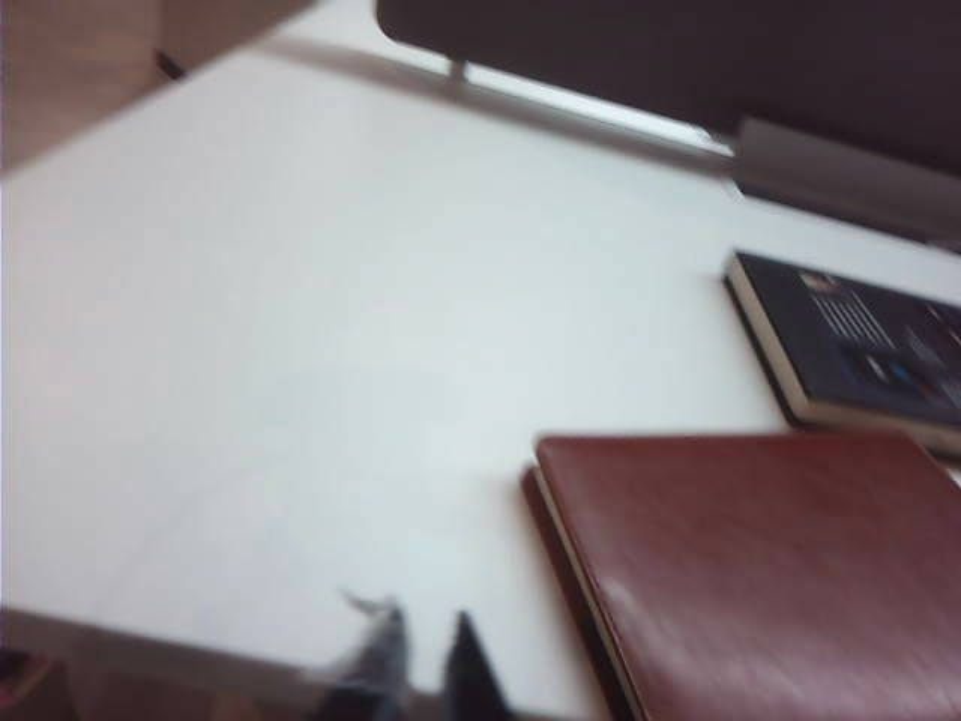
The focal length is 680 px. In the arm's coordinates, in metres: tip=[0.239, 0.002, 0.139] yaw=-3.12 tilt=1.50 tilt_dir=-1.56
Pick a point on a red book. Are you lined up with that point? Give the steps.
Red book: at (766, 571)
Spot straight below the gripper: below the image
Offset right in the image ≈ 0.136 m
Offset up in the image ≈ 0.117 m
Image right, in the arm's axes = (cos(yaw), sin(yaw)) = (cos(-3.12), sin(-3.12)) = (-1.000, -0.022)
Image up, in the arm's axes = (-sin(yaw), cos(yaw)) = (0.022, -1.000)
Move = offset right × image right + offset up × image up = 0.136 × (-1.000, -0.022) + 0.117 × (0.022, -1.000) = (-0.133, -0.120) m
Target = tip + move = (0.239, 0.002) + (-0.133, -0.120) = (0.106, -0.118) m
Distance to move = √((-0.133)² + (-0.120)²) = 0.179 m
Lined up (within 0.02 m)? 0.179 ≥ 0.02, so no
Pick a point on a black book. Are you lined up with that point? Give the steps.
Black book: at (864, 346)
Spot straight below the gripper: below the image
Offset right in the image ≈ 0.260 m
Offset up in the image ≈ 0.306 m
Image right, in the arm's axes = (cos(yaw), sin(yaw)) = (cos(-3.12), sin(-3.12)) = (-1.000, -0.022)
Image up, in the arm's axes = (-sin(yaw), cos(yaw)) = (0.022, -1.000)
Move = offset right × image right + offset up × image up = 0.260 × (-1.000, -0.022) + 0.306 × (0.022, -1.000) = (-0.253, -0.312) m
Target = tip + move = (0.239, 0.002) + (-0.253, -0.312) = (-0.014, -0.310) m
Distance to move = √((-0.253)² + (-0.312)²) = 0.402 m
Lined up (within 0.02 m)? 0.402 ≥ 0.02, so no
